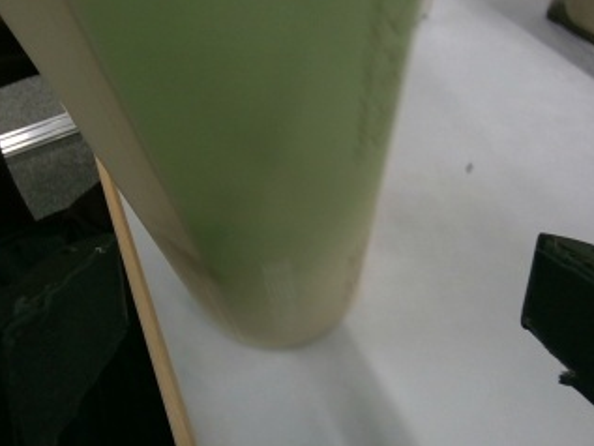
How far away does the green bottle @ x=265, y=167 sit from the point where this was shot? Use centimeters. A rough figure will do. 8 centimeters
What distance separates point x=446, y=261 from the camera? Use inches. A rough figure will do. 8 inches
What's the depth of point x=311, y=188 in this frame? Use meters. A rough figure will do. 0.09 meters
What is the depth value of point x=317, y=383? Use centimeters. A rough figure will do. 17 centimeters
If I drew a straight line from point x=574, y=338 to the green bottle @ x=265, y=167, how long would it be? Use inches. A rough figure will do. 3 inches
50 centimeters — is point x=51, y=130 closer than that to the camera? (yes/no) No
